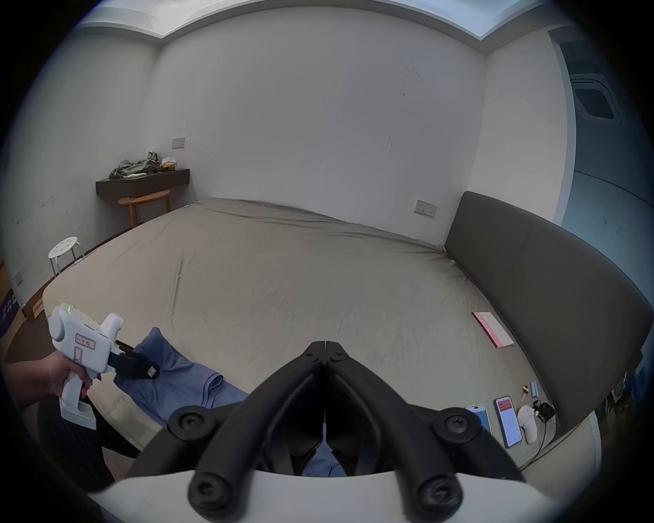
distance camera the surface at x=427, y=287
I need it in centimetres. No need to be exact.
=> 79 cm
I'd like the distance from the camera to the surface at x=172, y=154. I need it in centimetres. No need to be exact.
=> 125 cm
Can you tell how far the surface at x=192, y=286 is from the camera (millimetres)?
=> 514 mm
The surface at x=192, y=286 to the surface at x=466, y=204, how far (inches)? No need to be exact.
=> 64 in
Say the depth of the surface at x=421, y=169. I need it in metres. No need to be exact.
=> 1.18 m
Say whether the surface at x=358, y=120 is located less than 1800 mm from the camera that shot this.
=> Yes
